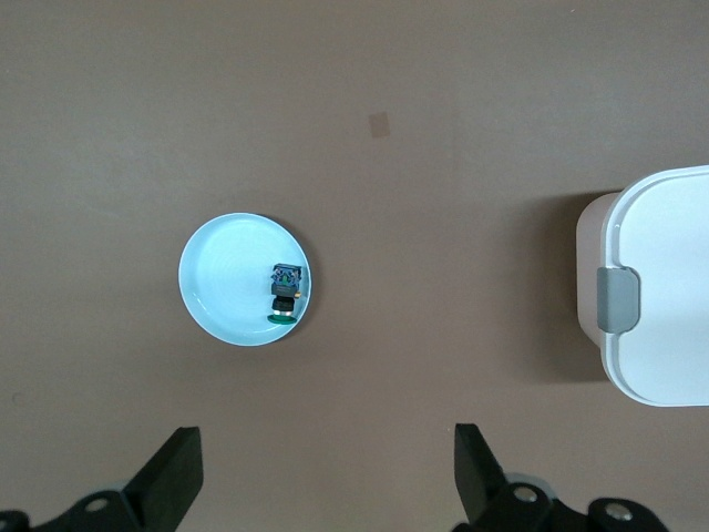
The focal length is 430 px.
Check whether the distance from the camera to point [131, 305] is below 10 inches. Return JSON.
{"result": false}
Is point [372, 24] further back in the scene than the grey clip seen at [618, 299]? Return JSON.
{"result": true}
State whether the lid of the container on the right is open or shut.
Shut
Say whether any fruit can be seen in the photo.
No, none visible
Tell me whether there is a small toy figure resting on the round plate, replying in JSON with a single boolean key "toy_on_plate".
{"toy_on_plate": true}
Say the depth of the light blue plate seen at [222, 277]. (Unit: inches) Return JSON.
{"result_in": 23.8}
